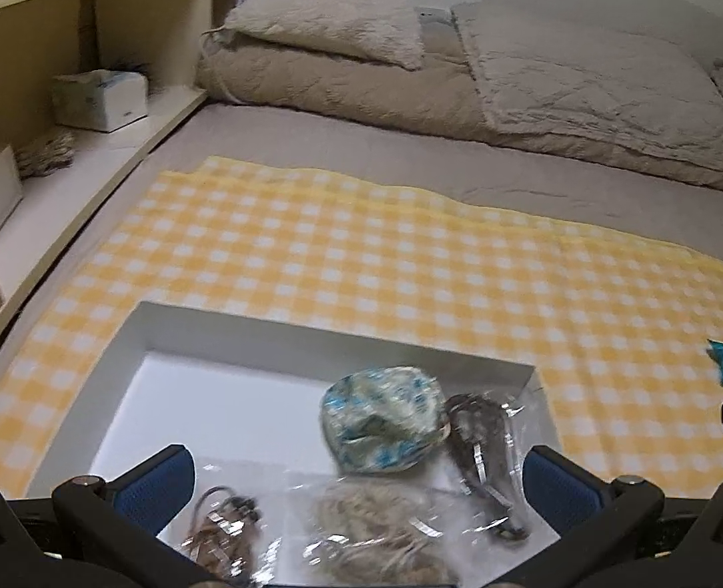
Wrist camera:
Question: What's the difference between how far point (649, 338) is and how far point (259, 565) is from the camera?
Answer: 24.3 cm

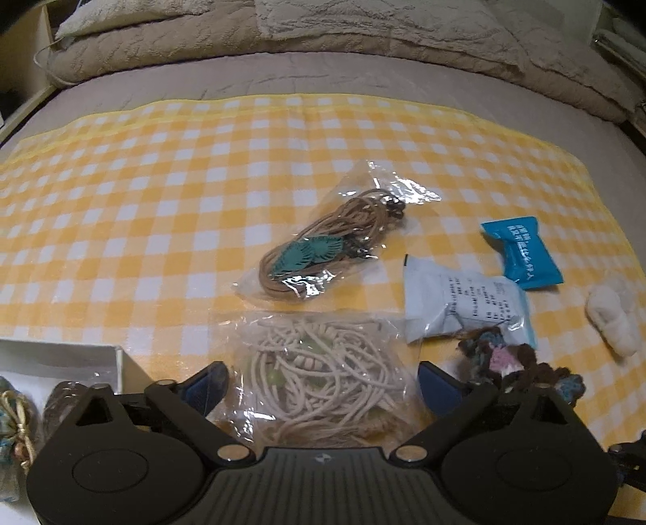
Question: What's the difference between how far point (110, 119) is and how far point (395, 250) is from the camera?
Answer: 6.8 cm

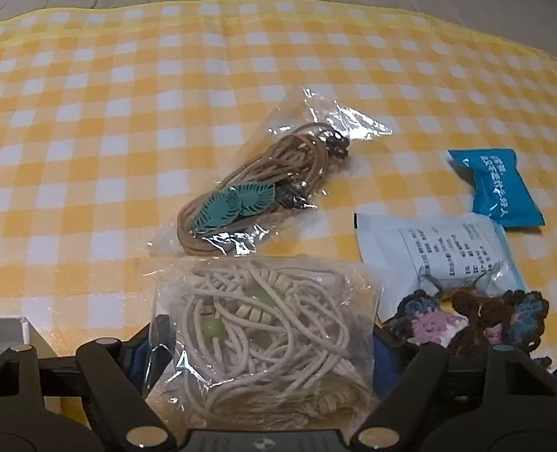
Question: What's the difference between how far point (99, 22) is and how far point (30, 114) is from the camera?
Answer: 7.6 cm

